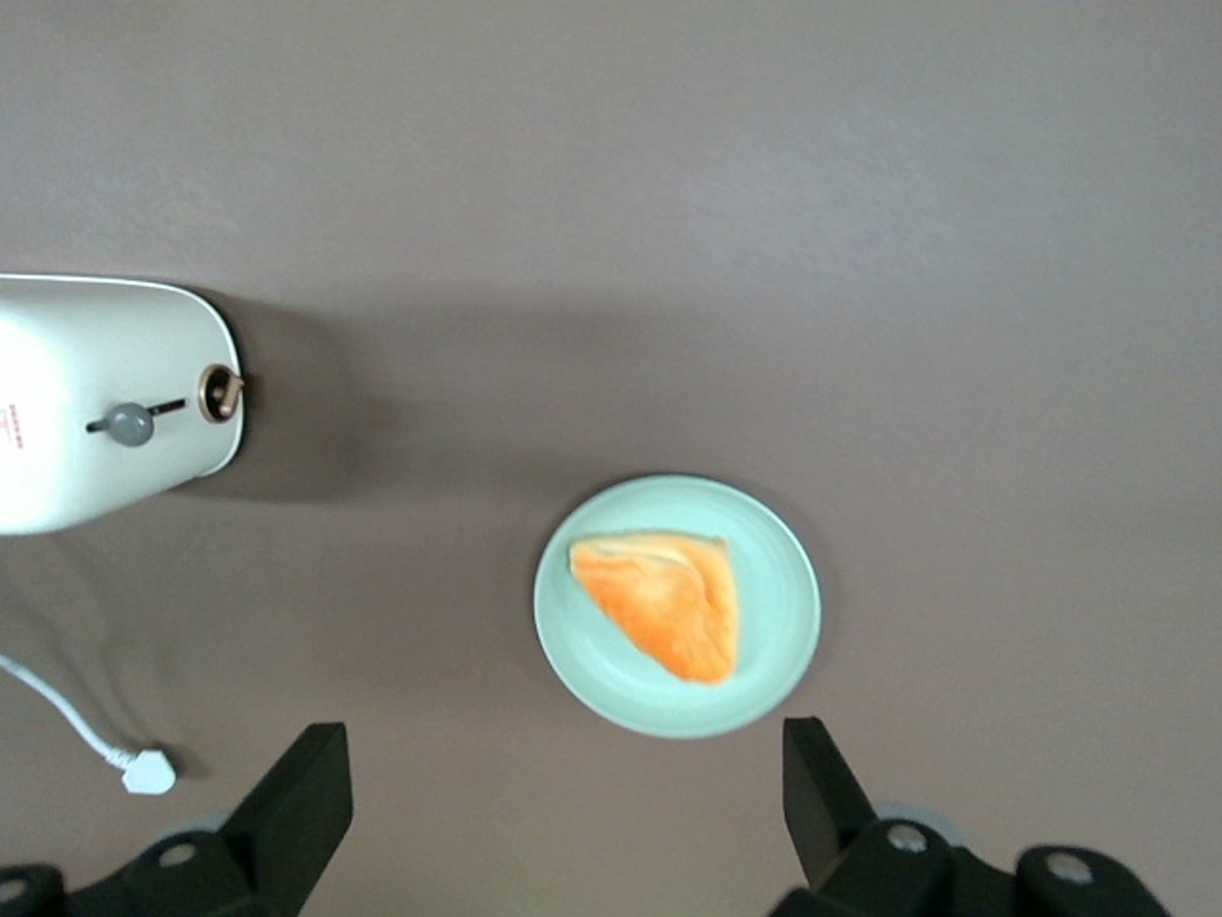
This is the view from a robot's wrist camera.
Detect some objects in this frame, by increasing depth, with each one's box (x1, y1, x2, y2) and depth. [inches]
- bread slice: [569, 533, 739, 684]; 19.3 in
- light green plate: [535, 476, 821, 737]; 20.3 in
- white power plug: [0, 653, 178, 795]; 23.4 in

